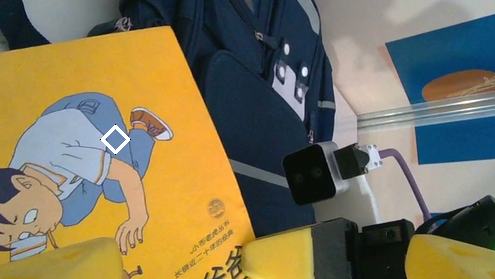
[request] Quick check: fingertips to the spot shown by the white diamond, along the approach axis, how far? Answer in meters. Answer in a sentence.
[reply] Looking down the gripper's axis, the fingertips are behind the spot shown by the white diamond by 0.067 m.
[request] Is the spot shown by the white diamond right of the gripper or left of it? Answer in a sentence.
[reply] For alignment with the spot shown by the white diamond, the direction of travel is left.
